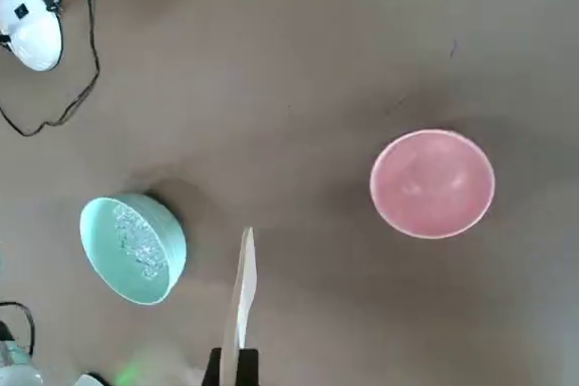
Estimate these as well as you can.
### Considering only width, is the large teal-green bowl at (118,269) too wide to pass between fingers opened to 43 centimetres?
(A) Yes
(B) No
B

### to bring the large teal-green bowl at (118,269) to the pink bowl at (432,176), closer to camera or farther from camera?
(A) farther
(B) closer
B

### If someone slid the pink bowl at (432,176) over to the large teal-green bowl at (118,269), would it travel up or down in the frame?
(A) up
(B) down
B

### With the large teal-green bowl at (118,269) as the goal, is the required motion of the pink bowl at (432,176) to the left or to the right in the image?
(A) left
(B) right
A

